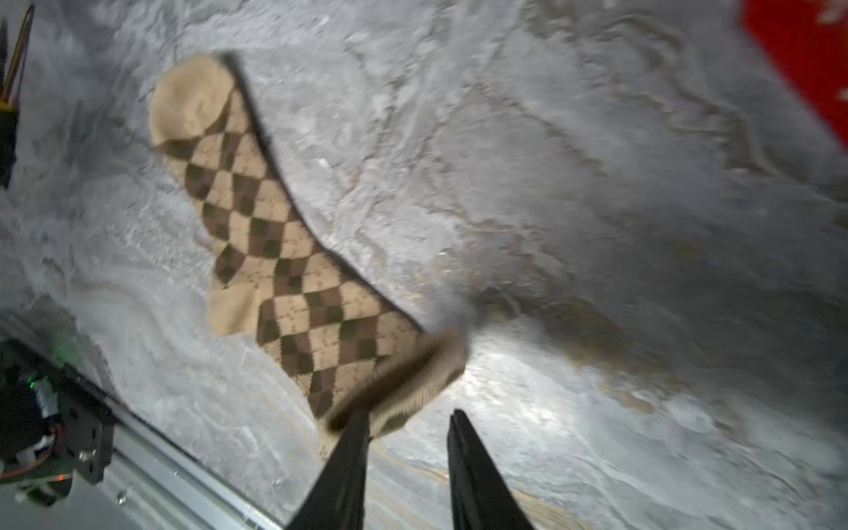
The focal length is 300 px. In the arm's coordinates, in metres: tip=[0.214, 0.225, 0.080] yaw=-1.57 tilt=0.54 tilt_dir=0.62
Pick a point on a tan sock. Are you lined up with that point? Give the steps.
Tan sock: pixel (328, 328)
Spot straight below the gripper: (457, 358)
Offset right in the picture ≈ -0.081 m
Offset up in the picture ≈ 0.009 m
Picture right, in the arm's axes = (cos(yaw), sin(yaw)) = (cos(-1.57), sin(-1.57)) = (0.001, -1.000)
Picture up, in the arm's axes = (-sin(yaw), cos(yaw)) = (1.000, 0.001)
Move = offset right × picture right + offset up × picture up = -0.081 × (0.001, -1.000) + 0.009 × (1.000, 0.001) = (0.009, 0.081) m
Goal = tip + move = (0.214, 0.225) + (0.009, 0.081) = (0.223, 0.306) m
Distance to move = √(0.009² + 0.081²) = 0.081 m
Lined up (within 0.02 m)? 0.081 ≥ 0.02, so no
